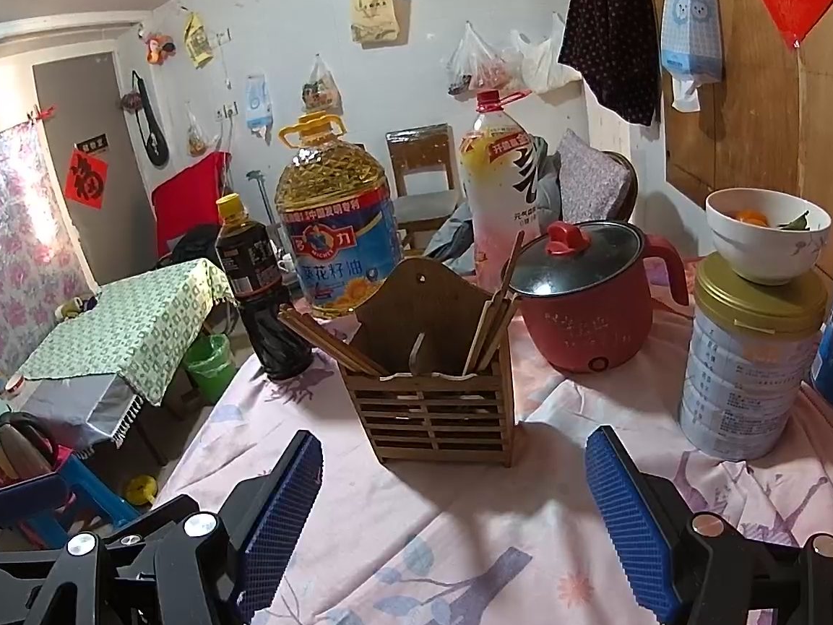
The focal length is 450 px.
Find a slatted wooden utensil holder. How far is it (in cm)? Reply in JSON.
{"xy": [436, 397], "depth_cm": 38.8}
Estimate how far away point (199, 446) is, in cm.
48.9
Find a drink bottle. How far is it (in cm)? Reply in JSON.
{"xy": [501, 183], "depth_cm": 55.3}
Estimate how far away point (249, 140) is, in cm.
248.0
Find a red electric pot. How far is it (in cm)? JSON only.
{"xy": [588, 299], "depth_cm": 43.6}
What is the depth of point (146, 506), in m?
1.300
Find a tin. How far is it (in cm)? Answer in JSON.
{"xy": [747, 364], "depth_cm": 31.2}
